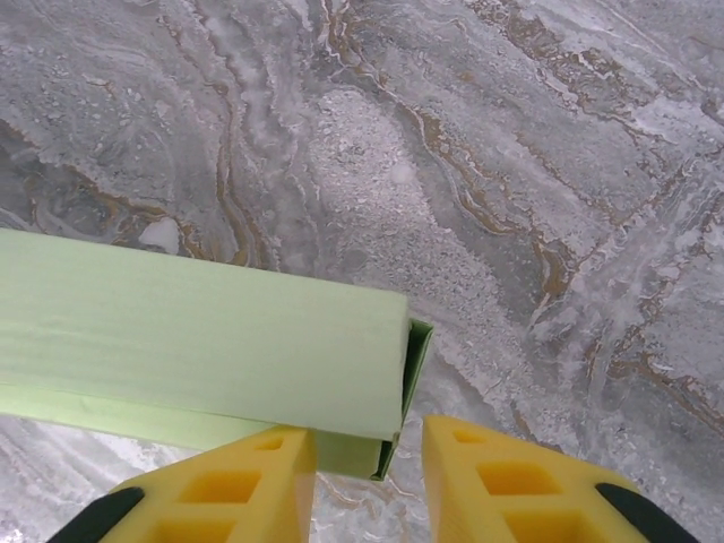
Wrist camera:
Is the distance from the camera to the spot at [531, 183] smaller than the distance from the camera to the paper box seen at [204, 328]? no
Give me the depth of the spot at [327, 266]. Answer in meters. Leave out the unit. 0.221
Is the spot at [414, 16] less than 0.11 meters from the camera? no
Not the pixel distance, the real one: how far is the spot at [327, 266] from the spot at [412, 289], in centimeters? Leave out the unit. 4.4
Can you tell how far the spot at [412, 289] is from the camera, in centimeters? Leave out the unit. 21.9
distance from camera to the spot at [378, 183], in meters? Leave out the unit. 0.235
